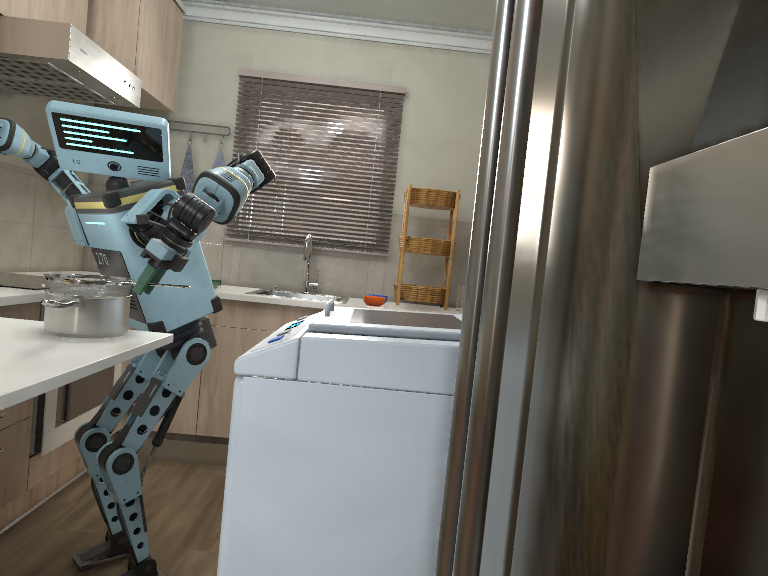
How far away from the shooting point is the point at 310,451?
99.8 centimetres

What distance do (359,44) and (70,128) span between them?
7.188 ft

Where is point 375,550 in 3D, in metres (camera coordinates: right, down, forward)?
(-0.016, 0.502, 1.010)

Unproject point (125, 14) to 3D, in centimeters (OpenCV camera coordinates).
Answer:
(-125.3, -132.5, 255.7)

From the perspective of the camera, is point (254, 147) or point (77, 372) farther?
point (254, 147)

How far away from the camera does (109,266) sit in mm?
1689

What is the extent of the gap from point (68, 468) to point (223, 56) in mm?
2435

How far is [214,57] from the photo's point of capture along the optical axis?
3.240 meters

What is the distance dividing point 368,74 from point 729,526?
330.2 cm

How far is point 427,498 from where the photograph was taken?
1.008 meters

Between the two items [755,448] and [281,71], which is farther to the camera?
[281,71]

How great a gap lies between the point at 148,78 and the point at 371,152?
4.197 ft

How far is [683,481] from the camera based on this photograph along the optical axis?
353mm

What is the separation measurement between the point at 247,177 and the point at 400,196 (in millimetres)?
2060

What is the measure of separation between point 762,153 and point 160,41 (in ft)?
10.275

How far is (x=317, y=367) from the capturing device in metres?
0.991

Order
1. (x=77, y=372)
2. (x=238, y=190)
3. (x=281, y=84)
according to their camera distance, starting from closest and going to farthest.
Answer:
(x=77, y=372) → (x=238, y=190) → (x=281, y=84)

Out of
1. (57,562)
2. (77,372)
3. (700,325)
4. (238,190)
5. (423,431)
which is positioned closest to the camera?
(700,325)

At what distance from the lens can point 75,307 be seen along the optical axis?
113.2cm

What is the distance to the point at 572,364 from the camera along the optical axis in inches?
17.59

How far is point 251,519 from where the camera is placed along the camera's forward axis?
1.001 m

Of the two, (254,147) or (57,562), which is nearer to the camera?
(57,562)

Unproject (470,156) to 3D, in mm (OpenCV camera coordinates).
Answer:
(542, -824, 3307)
